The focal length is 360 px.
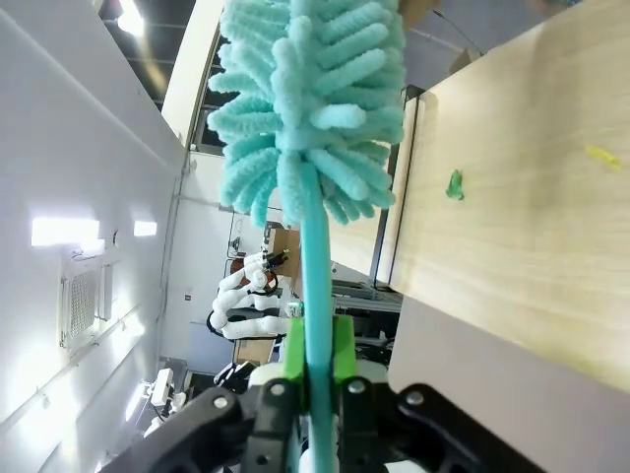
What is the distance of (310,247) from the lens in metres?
0.12

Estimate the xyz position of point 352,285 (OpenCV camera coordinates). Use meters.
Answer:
(0.344, 0.378, 3.212)

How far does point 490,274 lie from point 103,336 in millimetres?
3871

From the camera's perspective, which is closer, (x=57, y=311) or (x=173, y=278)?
(x=57, y=311)

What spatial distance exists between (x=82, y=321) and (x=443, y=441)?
3.38m

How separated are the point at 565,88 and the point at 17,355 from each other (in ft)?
8.78

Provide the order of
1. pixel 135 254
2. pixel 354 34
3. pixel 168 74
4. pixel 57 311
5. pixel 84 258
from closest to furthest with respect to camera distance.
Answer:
pixel 354 34
pixel 57 311
pixel 84 258
pixel 135 254
pixel 168 74

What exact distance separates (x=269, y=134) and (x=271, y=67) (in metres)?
0.03

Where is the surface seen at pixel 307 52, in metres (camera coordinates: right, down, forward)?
(-0.002, -0.064, 0.109)

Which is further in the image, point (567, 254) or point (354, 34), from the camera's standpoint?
point (567, 254)

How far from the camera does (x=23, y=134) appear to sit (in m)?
1.40

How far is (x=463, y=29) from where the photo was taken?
1.83m

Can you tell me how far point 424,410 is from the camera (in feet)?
0.28

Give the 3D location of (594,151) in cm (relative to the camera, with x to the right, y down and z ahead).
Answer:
(13.7, -4.5, 13.2)

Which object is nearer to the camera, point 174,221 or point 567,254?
point 567,254

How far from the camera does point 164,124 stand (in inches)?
164.66

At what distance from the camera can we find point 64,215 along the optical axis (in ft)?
7.01

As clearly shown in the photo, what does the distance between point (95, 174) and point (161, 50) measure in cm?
379.1

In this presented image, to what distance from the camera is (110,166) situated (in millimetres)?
2802

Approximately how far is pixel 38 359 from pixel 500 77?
2.89m

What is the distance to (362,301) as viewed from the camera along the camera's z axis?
2.37m

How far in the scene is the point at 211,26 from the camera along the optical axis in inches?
203.21

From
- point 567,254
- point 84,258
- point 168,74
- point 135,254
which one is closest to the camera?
point 567,254
